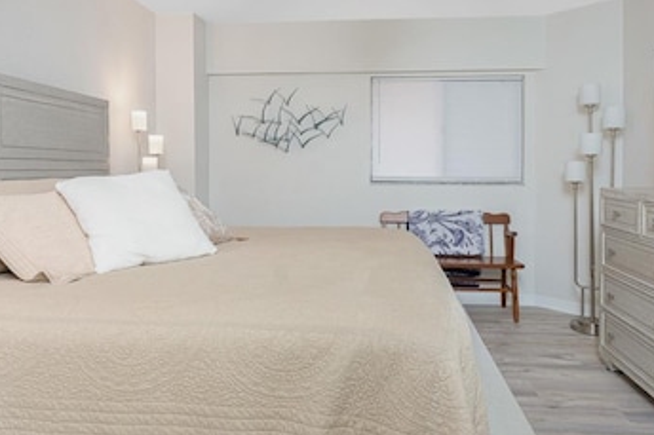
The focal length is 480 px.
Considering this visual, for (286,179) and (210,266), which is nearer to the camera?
(210,266)

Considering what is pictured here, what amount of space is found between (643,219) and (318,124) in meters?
2.54

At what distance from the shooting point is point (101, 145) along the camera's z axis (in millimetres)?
2986

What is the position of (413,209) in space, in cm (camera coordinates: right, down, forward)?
(73, -8, 405)

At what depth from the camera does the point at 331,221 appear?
4.17 meters

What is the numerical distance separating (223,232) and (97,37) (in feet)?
5.49

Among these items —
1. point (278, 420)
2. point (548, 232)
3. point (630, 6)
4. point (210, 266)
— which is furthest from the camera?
point (548, 232)

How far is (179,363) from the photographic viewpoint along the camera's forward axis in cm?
105

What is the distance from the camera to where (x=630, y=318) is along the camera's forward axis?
7.87 feet

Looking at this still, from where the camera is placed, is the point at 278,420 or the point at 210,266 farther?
the point at 210,266

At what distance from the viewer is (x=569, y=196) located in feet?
12.1

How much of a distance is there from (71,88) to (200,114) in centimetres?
128

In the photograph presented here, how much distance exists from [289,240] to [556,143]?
2499 mm

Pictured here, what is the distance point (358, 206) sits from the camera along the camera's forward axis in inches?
163

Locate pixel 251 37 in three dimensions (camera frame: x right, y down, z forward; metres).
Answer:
(-0.63, -1.54, 3.98)

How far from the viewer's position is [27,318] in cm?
114

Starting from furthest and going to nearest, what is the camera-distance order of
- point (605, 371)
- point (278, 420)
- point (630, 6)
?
point (630, 6)
point (605, 371)
point (278, 420)

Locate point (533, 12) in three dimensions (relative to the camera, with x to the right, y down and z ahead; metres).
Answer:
(1.62, -1.62, 3.61)

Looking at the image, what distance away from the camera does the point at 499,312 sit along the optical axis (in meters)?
3.75

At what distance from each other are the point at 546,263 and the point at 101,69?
3.53 m

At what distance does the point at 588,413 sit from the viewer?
7.14 ft

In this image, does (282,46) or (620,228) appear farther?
(282,46)

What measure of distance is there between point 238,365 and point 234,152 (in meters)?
3.34
